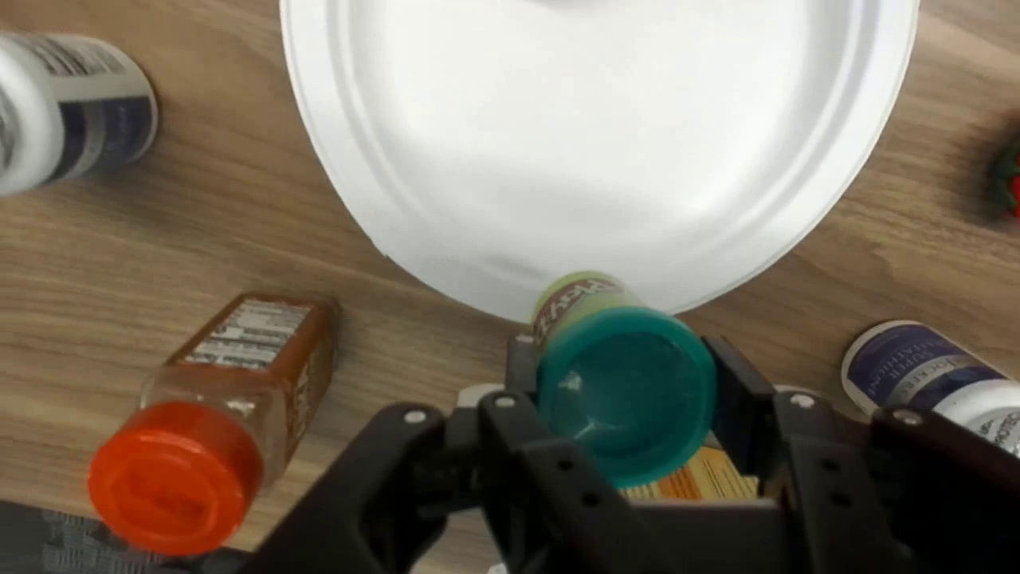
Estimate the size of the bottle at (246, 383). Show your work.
Physical size ≈ 10.7 cm
Opposite edges: (131, 543), (308, 298)
Size in pixels = √((308 - 131)² + (543 - 298)²) = 302 px
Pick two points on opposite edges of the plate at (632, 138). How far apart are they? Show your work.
Physical size ≈ 20.2 cm
Opposite edges: (321, 161), (864, 161)
Size in pixels = 864 - 321 = 543 px
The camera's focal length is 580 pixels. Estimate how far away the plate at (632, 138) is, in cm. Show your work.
Depth = focal length × physical size / size in pixels = 580 × 20.2 / 543 = 21.6 cm
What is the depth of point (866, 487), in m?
0.091
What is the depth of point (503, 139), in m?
0.232
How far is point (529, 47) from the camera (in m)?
0.221
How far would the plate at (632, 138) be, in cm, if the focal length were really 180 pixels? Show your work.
Depth = focal length × physical size / size in pixels = 180 × 20.2 / 543 = 6.7 cm
